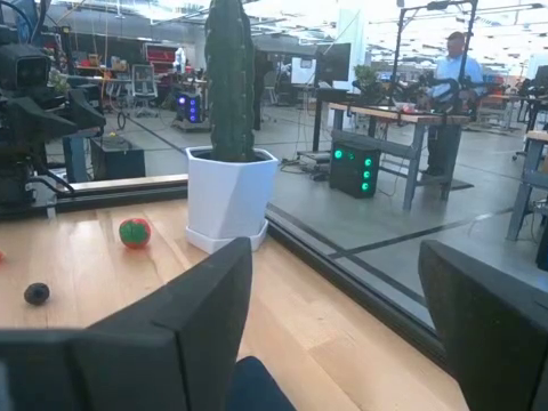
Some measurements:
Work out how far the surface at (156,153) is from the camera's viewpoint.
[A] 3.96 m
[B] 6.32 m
A
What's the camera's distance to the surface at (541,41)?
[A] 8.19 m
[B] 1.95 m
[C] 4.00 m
C
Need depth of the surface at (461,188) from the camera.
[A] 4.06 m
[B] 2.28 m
A
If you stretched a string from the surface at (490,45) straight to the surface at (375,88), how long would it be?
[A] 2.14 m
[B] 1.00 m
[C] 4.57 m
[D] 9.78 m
A
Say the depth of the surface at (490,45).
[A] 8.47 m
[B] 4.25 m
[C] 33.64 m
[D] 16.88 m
B
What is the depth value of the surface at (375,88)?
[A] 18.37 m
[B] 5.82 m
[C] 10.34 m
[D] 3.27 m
D
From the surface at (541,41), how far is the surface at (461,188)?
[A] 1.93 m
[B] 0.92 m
A
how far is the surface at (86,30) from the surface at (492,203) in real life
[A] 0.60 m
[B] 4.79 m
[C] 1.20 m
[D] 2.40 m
B
